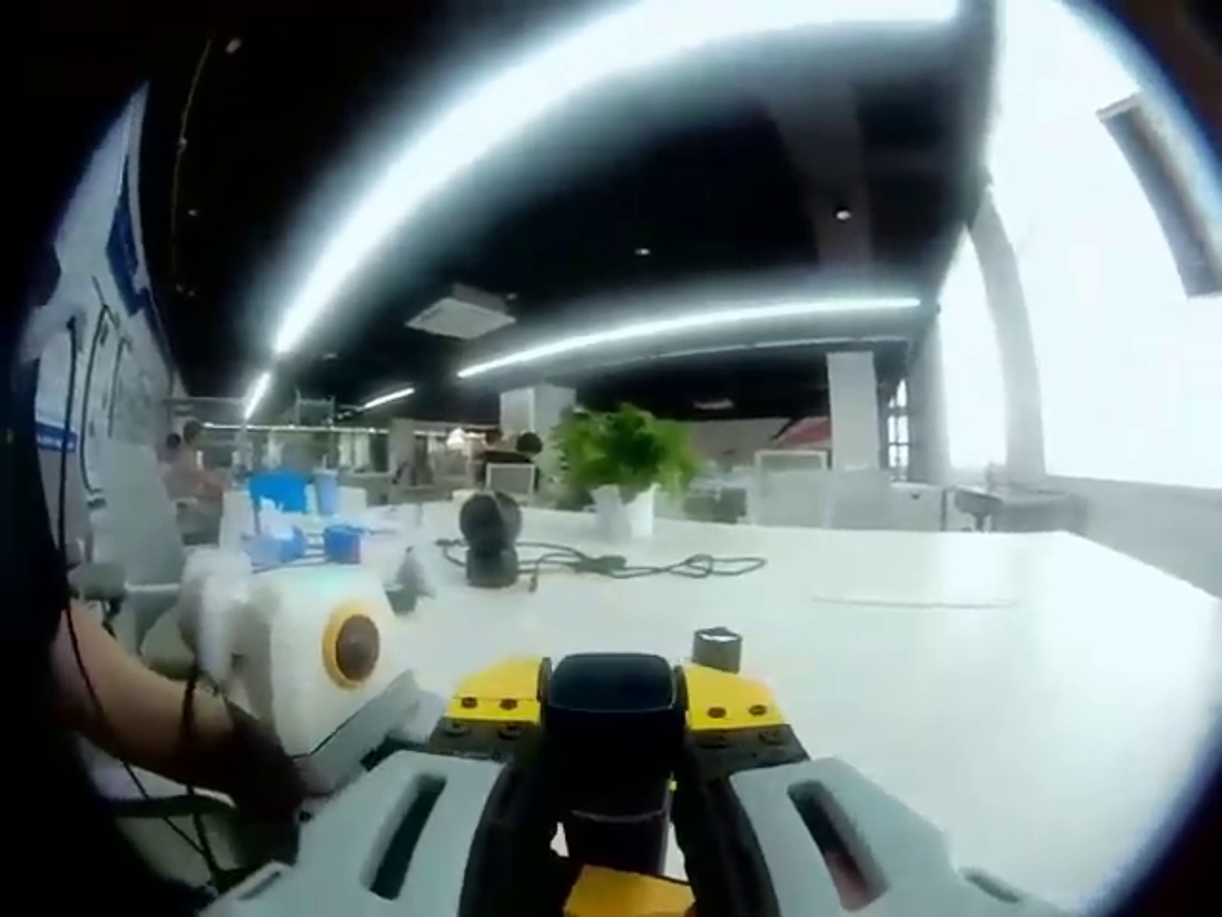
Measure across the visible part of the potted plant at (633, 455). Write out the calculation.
Real span ≈ 25.6 cm
Endpoints: (584, 492), (677, 422)
Apparent span = √((677 - 584)² + (492 - 422)²) = 116 px
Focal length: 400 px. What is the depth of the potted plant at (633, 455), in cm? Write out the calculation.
Depth = focal length · real span / apparent span = 400 · 25.6 / 116 = 88.3 cm
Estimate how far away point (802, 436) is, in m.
4.686
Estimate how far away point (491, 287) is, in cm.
327.4
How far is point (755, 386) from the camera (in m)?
4.868
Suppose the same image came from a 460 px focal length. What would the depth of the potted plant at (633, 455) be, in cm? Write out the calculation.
Depth = focal length · real span / apparent span = 460 · 25.6 / 116 = 101.5 cm
